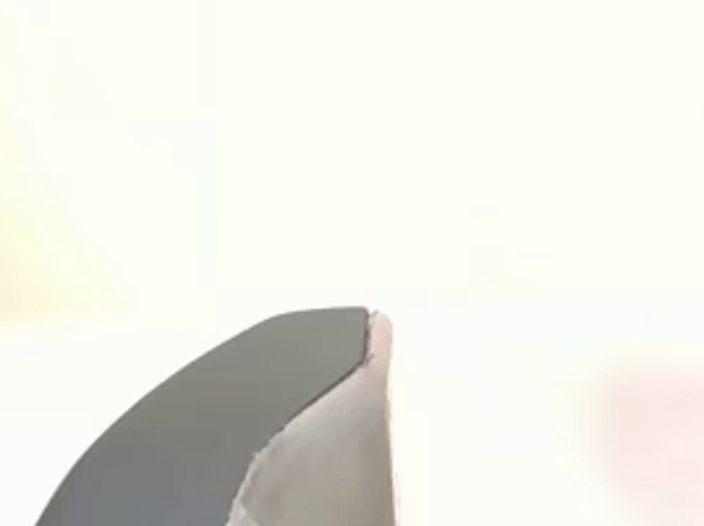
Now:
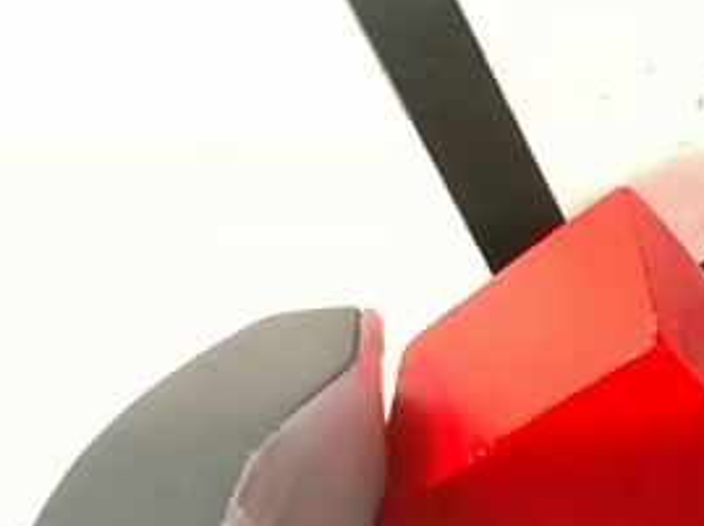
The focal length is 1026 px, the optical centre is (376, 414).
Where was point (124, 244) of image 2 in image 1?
out of view
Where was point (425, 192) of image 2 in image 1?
out of view
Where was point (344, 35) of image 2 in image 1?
out of view
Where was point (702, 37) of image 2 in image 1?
out of view
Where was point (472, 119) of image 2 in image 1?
out of view
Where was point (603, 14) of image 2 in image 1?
out of view
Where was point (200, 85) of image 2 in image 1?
out of view
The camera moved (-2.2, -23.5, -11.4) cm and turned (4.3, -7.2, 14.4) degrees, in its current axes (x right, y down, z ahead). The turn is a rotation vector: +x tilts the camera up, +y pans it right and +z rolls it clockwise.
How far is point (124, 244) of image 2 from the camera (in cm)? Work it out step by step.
In image 1: out of view, so can't triangulate
Depth by eye ≈ 21.7 cm
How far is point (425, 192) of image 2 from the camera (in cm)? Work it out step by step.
In image 1: out of view, so can't triangulate
Depth by eye ≈ 20.2 cm
